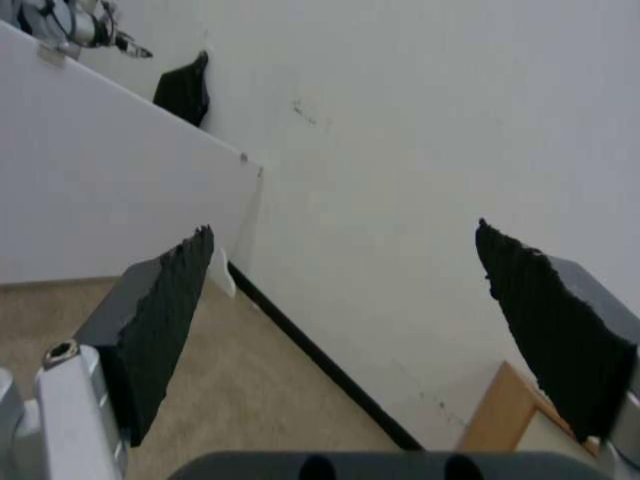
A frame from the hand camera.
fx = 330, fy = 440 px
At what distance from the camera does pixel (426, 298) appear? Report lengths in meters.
1.265 m, roughly.
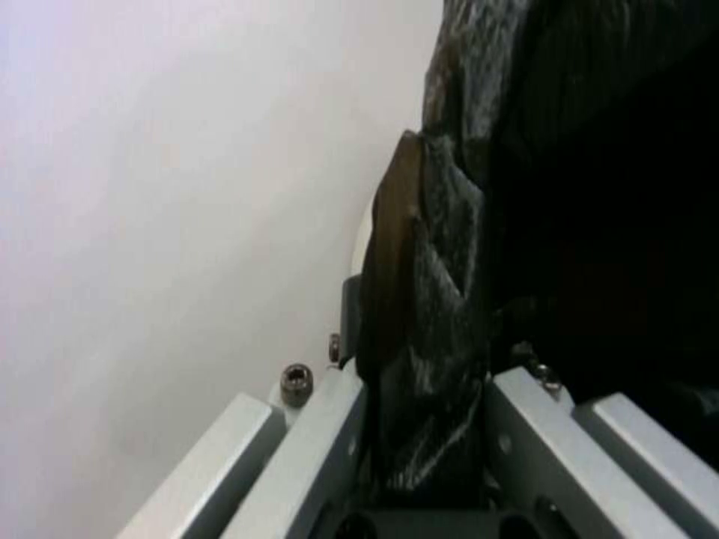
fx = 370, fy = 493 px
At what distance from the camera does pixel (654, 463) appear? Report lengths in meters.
0.077 m, roughly.
